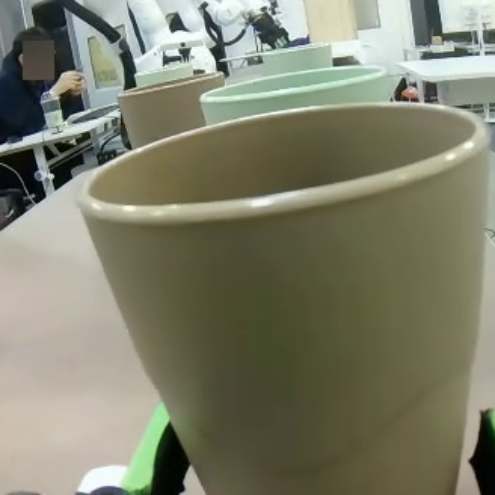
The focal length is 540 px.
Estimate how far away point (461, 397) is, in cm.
10.8
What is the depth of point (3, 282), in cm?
51.2
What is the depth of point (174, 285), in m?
0.082
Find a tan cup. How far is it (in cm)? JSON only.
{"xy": [165, 110], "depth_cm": 38.0}
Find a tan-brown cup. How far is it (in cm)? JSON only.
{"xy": [292, 255], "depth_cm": 7.8}
